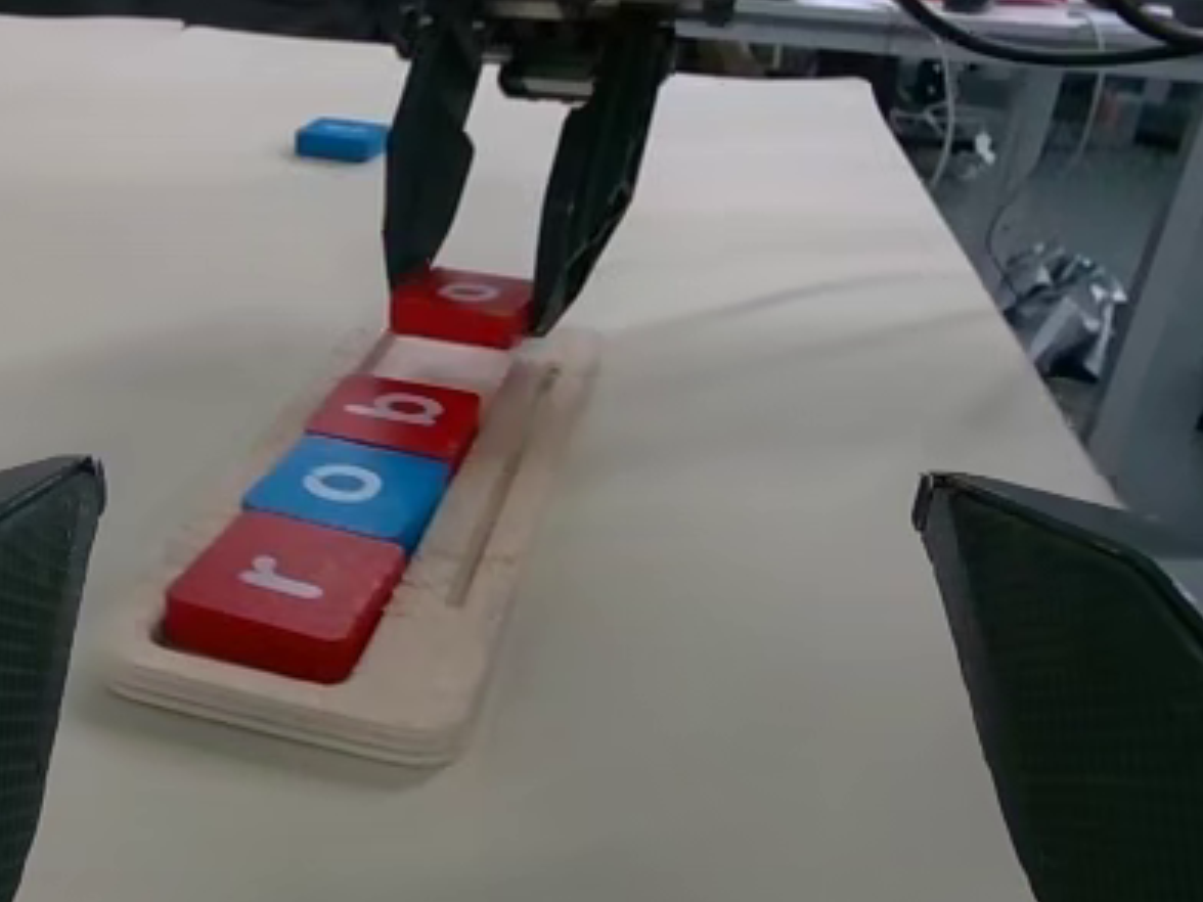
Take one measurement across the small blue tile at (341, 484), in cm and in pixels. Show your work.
True size ≈ 3.2 cm
Edge pixels: (273, 466), (433, 509)
Size in the image = sqrt((433 - 273)^2 + (509 - 466)^2) = 166 px
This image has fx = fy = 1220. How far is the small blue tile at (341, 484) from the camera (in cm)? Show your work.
Depth = focal length * true size / size in the image = 1220 * 3.2 / 166 = 23.5 cm
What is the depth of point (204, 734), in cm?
18.5
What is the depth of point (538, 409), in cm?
26.5
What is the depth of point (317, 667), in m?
0.182
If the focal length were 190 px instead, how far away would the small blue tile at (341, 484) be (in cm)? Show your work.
Depth = focal length * true size / size in the image = 190 * 3.2 / 166 = 3.7 cm
